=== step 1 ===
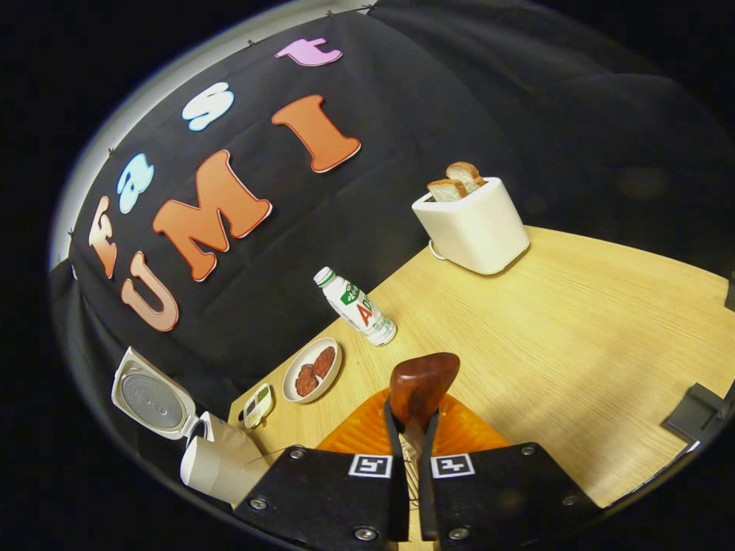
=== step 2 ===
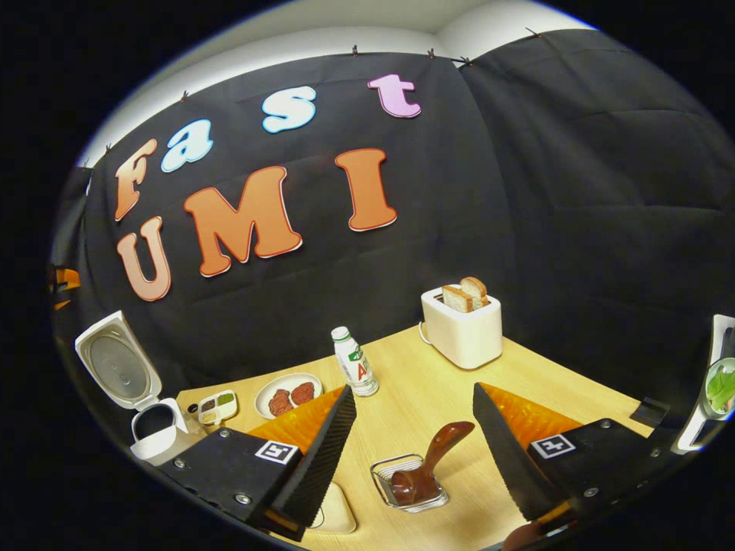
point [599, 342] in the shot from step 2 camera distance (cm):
53.5
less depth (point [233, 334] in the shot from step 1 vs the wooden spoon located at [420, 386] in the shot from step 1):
wooden spoon located at [420, 386] in the shot from step 1
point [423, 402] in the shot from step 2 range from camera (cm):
43.8
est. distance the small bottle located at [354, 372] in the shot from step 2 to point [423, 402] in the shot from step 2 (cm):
16.5
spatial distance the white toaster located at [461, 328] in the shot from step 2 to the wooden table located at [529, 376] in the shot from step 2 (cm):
20.1
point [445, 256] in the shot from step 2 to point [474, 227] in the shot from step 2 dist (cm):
18.0
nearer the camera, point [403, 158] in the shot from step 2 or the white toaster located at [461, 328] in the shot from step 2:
white toaster located at [461, 328] in the shot from step 2
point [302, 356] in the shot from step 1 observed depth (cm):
61.8
